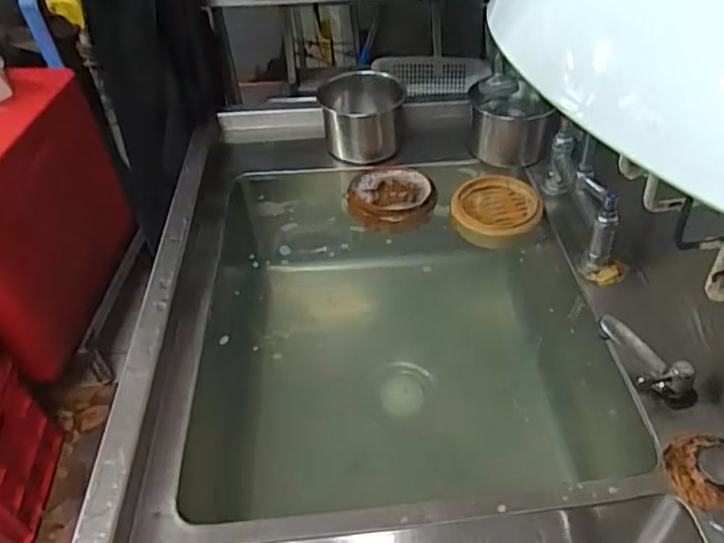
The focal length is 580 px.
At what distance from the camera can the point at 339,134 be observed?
1037mm

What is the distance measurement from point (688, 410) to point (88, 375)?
167.7 centimetres

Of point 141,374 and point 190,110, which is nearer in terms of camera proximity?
point 141,374

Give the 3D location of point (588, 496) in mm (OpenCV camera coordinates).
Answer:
(233, 232, 582)

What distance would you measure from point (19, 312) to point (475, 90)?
1167 mm

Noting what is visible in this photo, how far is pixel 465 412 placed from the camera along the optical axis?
1167 millimetres

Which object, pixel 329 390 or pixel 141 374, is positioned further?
pixel 329 390

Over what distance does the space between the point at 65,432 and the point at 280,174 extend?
113.4cm

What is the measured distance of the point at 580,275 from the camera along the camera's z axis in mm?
816

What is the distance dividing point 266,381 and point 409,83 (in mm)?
911

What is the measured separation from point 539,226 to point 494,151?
20.7 cm

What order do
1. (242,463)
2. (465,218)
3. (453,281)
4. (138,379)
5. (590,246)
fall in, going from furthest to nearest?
(242,463), (453,281), (465,218), (590,246), (138,379)

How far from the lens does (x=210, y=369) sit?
1.269m

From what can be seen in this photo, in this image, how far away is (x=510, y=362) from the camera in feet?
3.544

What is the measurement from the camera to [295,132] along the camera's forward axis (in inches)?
46.68

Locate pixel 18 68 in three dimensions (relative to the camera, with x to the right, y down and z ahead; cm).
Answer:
(-100.8, -59.8, 180.0)

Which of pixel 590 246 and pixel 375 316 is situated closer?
pixel 590 246

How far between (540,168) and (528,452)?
54.6cm

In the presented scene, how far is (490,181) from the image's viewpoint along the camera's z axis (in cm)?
99.5

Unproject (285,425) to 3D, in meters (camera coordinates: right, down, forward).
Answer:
(-0.171, 0.346, 1.326)

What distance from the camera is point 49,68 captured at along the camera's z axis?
5.858 ft

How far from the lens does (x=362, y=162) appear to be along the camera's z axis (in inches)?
42.08

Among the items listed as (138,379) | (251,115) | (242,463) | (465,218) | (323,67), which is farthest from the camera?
(323,67)
